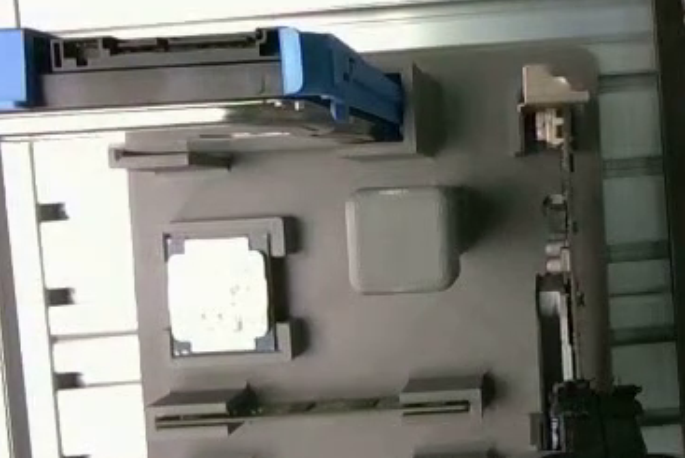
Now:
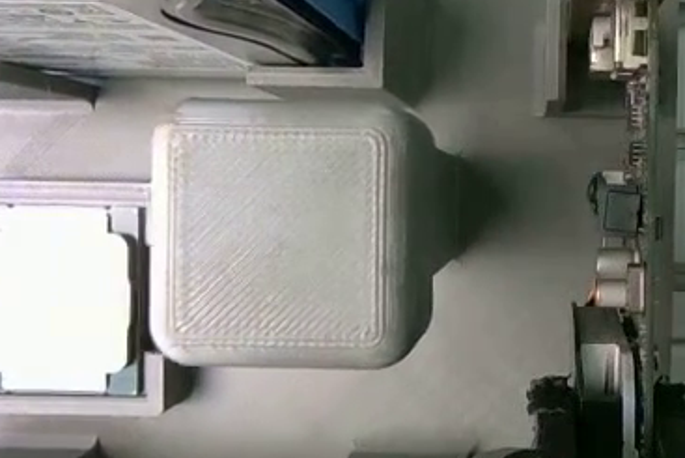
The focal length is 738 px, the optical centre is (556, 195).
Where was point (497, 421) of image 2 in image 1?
[500, 352]
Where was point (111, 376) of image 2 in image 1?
[257, 340]
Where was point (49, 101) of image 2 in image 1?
[202, 170]
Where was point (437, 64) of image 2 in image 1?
[446, 128]
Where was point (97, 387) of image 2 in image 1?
[250, 347]
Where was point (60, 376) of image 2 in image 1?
[226, 341]
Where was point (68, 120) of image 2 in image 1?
[214, 181]
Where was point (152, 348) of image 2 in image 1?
[282, 320]
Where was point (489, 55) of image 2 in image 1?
[479, 119]
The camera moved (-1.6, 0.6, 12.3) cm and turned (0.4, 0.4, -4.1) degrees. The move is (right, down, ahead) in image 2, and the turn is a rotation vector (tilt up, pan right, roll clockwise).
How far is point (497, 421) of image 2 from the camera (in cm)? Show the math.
Same point in image 1: (500, 352)
Lens distortion: small
Without the rotation = (500, 352) rotated by (-0.4, -0.4, 4.1) degrees = (483, 353)
Parallax in y = 353 − 421 = -68 px
Pixels from centre = 353 − 195 = 158 px
Depth = (focal length × move down − pixels from centre × move ahead) ÷ parallax = (738 × 0.6 − 158 × 12.3) ÷ (-68) = (442.8 − 1943.4) ÷ (-68) = -1500.6 ÷ (-68) = 22.1 cm
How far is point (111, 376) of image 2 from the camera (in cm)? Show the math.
Same point in image 1: (257, 340)
Lens distortion: small
Without the rotation = (257, 340) rotated by (-0.4, -0.4, 4.1) degrees = (241, 324)
Parallax in x = 241 − 111 = 130 px
Pixels from centre = 241 − 556 = -315 px
Depth = (focal length × move right − pixels from centre × move ahead) ÷ parallax = (738 × (-1.6) − (-315) × 12.3) ÷ 130 = (-1180.8 − (-3874.5)) ÷ 130 = 2693.7 ÷ 130 = 20.7 cm
